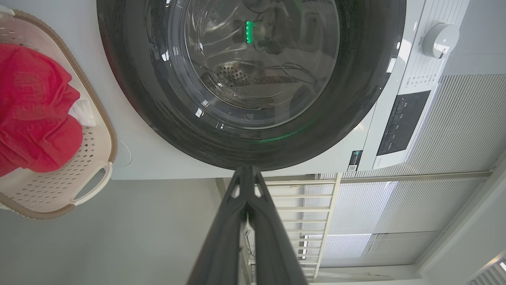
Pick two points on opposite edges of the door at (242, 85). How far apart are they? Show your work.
Real size ~ 46.6 cm
Opposite edges: (119, 85), (384, 85)
Size in pixels = 384 - 119 = 265 px
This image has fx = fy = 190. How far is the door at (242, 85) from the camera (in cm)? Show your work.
Depth = focal length * real size / size in pixels = 190 * 46.6 / 265 = 33.4 cm
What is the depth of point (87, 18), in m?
0.31
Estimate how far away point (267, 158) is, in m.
0.43
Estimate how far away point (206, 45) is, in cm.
36.5
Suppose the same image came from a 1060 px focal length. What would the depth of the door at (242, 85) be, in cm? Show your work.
Depth = focal length * real size / size in pixels = 1060 * 46.6 / 265 = 186.4 cm
